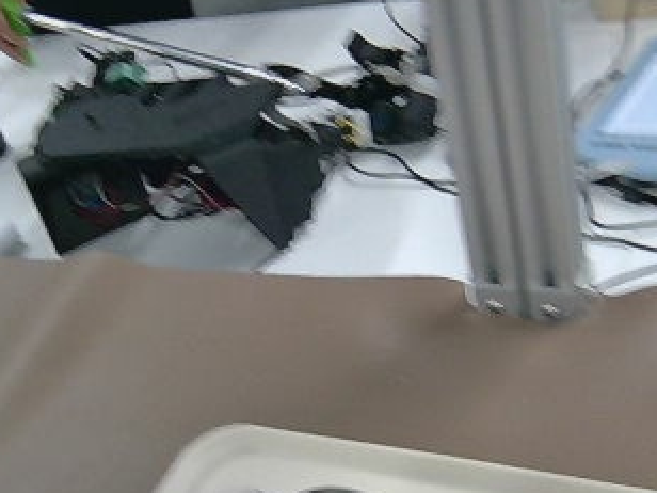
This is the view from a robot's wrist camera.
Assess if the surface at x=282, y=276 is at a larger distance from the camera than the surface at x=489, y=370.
yes
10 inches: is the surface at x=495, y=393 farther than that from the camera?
yes
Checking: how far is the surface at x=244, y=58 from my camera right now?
52.2 inches
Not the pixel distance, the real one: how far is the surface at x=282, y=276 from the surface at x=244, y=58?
26.9 inches
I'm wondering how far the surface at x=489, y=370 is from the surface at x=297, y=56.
30.9 inches
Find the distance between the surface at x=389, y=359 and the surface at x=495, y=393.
2.9 inches
